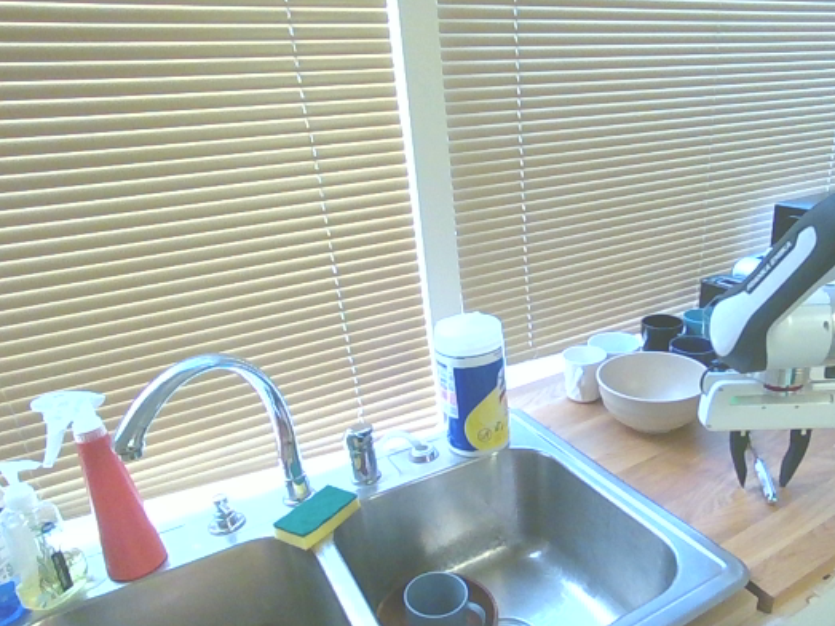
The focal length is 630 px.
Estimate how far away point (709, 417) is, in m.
0.847
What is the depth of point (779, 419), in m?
0.847
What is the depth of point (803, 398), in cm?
83.8
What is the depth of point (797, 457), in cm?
87.7
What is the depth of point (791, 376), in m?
0.795
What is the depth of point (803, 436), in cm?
86.4
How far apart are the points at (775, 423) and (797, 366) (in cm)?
17.1
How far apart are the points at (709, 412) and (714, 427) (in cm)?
2.4
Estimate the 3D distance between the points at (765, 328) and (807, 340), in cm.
6.2
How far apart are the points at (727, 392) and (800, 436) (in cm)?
13.2
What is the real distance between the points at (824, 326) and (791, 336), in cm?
3.8
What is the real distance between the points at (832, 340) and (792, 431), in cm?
23.5
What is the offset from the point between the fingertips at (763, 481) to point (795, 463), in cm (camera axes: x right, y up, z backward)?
3.5, 2.9, 2.4
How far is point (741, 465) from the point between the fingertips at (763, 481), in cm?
5.3
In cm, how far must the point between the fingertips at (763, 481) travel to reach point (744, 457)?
6.1
